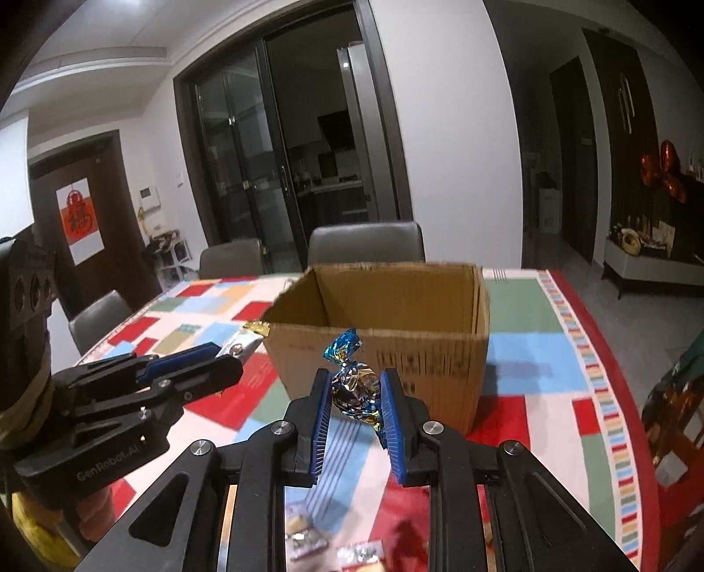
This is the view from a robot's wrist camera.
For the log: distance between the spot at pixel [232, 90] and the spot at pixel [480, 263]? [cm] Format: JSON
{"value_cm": 198.8}
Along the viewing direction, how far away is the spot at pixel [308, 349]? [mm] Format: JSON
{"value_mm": 266}
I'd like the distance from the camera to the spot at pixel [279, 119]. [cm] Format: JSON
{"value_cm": 135.8}
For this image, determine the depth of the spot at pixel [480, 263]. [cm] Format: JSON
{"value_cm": 137.1}
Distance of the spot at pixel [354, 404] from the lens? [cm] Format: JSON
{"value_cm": 11.8}
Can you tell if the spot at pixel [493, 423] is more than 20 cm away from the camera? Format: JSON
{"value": true}
